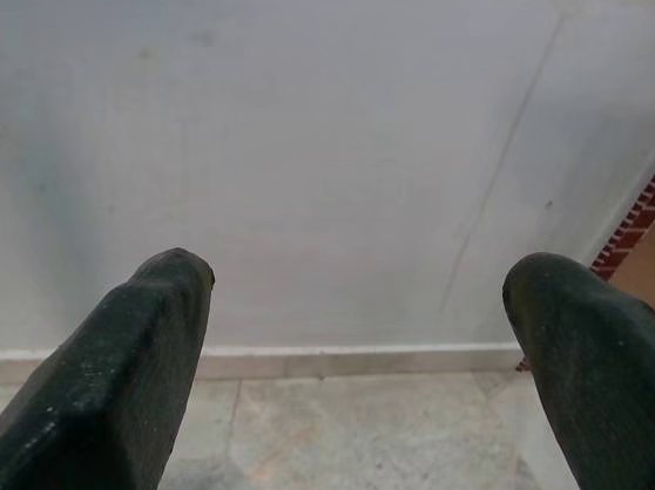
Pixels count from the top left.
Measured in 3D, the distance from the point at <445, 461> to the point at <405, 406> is 130 mm.
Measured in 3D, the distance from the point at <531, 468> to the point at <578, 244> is 455 mm.
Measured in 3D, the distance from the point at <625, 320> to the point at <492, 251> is 855 mm.
